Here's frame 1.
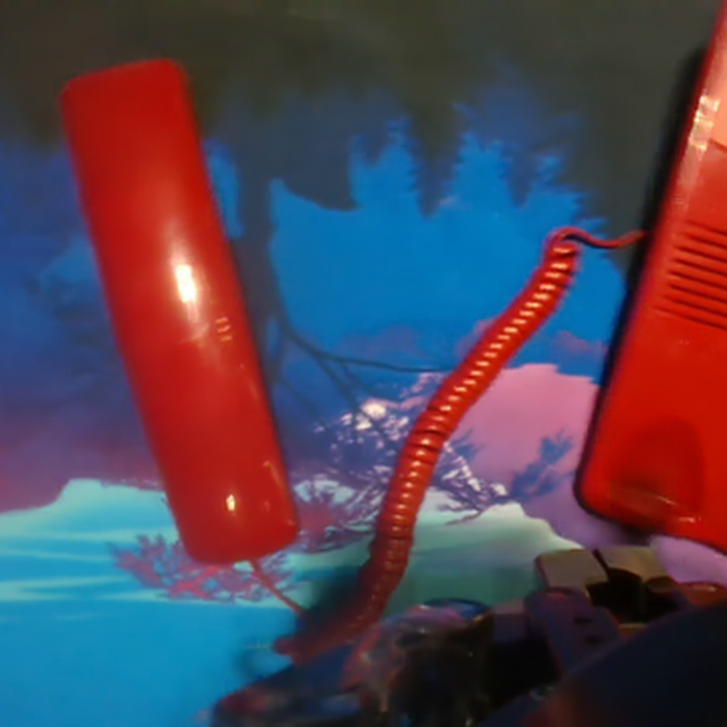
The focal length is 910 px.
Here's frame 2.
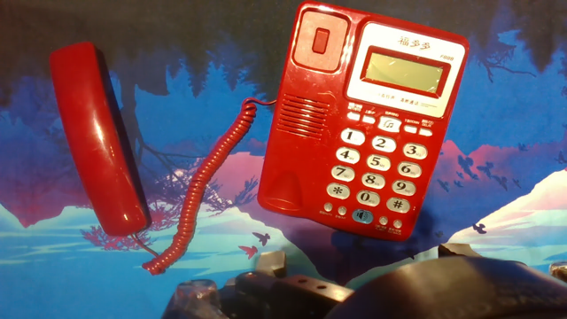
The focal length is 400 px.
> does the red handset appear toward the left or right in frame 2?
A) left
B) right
A) left
